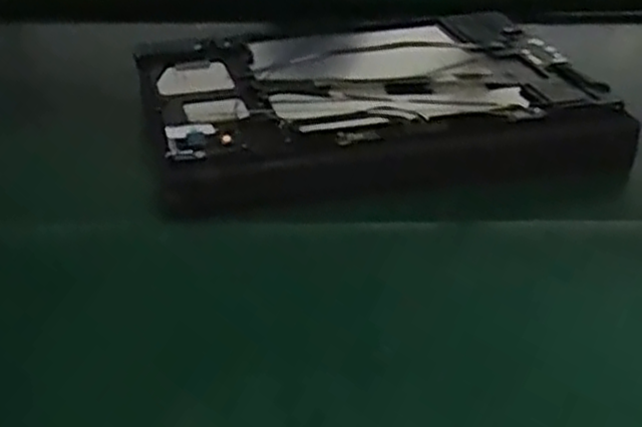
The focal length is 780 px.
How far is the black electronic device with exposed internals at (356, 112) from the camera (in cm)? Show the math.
Edge pixels: (146, 131), (610, 90)
True size ≈ 25.7 cm
Apparent size = √((610 − 146)² + (131 − 90)²) = 466 px
Depth = focal length × true size ÷ apparent size = 780 × 25.7 ÷ 466 = 43.0 cm
